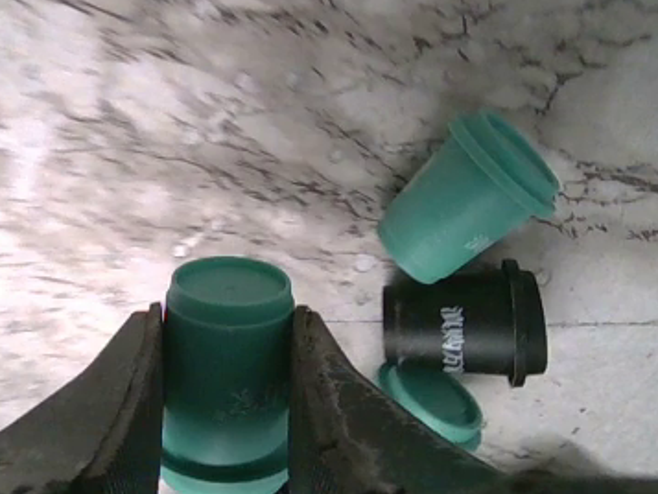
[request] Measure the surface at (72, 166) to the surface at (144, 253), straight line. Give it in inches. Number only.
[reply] 1.4
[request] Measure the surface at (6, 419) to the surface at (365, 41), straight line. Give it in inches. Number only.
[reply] 6.8
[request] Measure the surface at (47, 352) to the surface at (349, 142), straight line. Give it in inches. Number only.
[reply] 4.7
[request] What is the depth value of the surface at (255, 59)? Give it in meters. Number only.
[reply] 0.206
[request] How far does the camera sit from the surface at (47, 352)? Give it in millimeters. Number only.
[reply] 231
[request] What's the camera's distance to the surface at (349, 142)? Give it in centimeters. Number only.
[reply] 21.7
